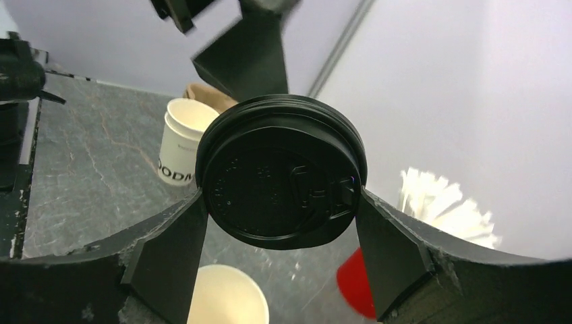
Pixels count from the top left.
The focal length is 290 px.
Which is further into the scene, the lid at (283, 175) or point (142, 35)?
point (142, 35)
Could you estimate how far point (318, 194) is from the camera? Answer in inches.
5.3in
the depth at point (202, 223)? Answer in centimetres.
13.3cm
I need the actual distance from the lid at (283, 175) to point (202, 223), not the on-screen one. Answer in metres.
0.043m
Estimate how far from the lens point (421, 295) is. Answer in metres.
0.078m
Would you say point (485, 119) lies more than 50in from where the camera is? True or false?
false
